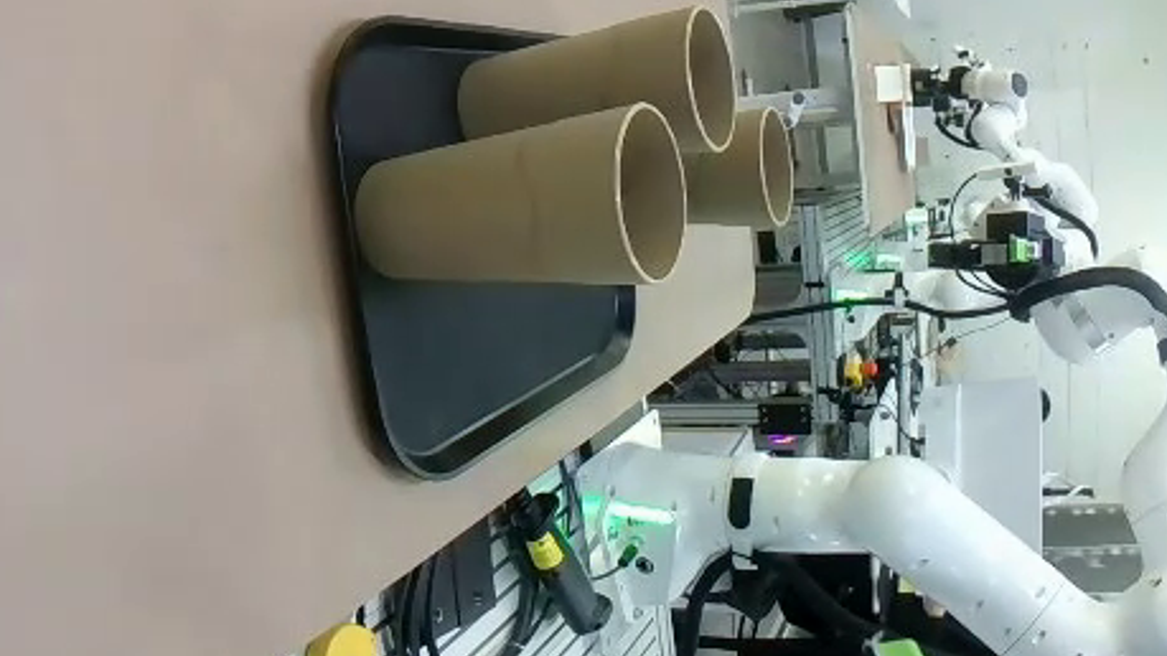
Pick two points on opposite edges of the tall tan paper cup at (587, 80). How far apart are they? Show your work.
Physical span ≈ 16.5 cm
Opposite edges: (461, 80), (733, 80)
Apparent span = 733 − 461 = 272 px
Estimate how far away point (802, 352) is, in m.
2.929
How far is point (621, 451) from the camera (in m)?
1.058
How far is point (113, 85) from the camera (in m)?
0.318
